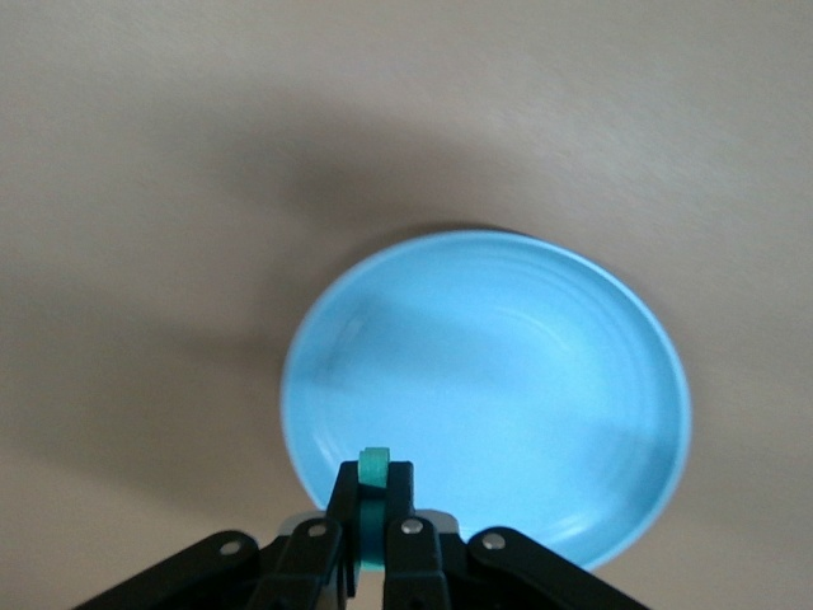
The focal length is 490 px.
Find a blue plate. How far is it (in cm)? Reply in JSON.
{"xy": [487, 355], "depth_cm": 24.5}
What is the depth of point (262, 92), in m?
0.233
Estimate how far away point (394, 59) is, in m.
0.221
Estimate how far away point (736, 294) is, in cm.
22.8
